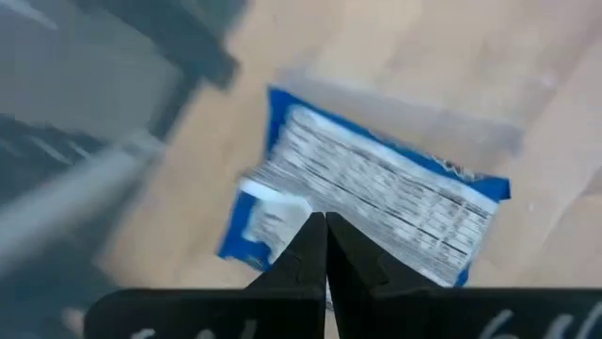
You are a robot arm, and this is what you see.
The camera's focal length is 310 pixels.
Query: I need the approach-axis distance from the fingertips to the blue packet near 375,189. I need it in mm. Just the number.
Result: 58
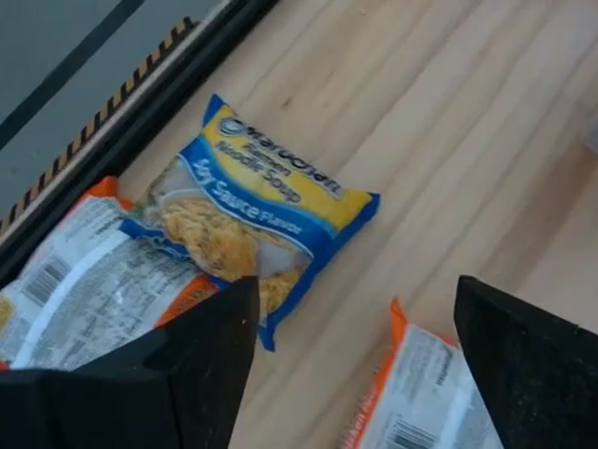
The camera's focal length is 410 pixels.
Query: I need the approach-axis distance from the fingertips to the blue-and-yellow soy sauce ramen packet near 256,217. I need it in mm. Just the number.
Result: 129
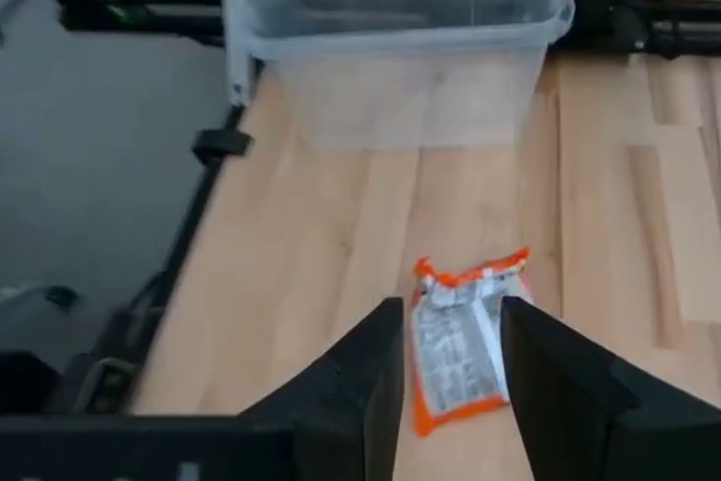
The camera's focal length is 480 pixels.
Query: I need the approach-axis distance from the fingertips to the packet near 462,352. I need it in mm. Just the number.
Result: 198
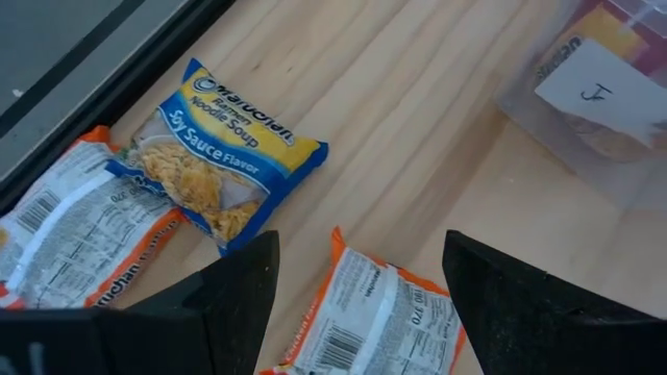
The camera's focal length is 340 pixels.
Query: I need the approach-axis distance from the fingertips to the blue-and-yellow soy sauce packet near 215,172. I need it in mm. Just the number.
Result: 129
